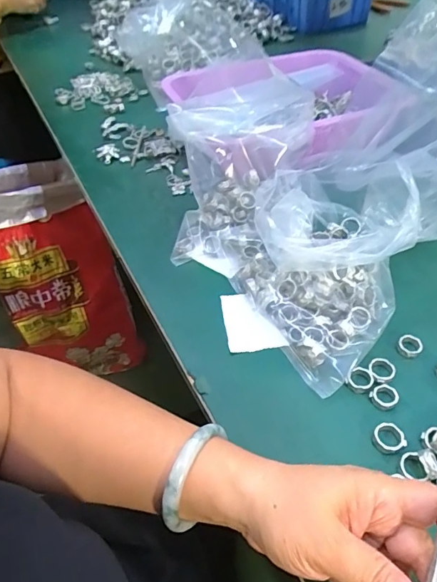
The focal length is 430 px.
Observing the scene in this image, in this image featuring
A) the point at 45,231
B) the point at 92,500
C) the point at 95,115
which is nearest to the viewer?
the point at 92,500

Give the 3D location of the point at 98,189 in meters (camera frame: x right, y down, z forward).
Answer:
(-0.153, -0.128, 0.571)

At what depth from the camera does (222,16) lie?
2.997 feet

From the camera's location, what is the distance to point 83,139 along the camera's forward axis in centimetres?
67.4

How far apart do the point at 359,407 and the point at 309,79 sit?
0.51 m

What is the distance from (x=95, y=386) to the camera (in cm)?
30.2

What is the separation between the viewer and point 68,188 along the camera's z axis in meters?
0.98

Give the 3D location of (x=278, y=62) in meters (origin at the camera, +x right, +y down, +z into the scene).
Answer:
(0.092, -0.343, 0.663)

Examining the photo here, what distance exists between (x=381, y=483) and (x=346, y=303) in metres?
0.20

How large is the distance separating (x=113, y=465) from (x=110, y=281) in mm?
872

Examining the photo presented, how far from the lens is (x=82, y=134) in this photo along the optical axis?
2.259ft

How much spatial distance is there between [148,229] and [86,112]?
1.072 ft

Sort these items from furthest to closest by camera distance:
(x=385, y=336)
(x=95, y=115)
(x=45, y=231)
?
(x=45, y=231)
(x=95, y=115)
(x=385, y=336)

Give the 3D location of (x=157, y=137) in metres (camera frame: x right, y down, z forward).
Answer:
(-0.088, -0.225, 0.658)

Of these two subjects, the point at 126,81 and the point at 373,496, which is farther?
the point at 126,81

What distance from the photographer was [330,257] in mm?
366

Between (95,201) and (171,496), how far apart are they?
40.1 cm

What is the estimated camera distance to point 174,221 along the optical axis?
526 mm

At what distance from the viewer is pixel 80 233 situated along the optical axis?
3.395 feet

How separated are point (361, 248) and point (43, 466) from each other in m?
0.29

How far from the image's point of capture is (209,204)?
1.613 feet

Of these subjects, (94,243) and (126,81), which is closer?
(126,81)

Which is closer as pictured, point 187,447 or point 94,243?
point 187,447
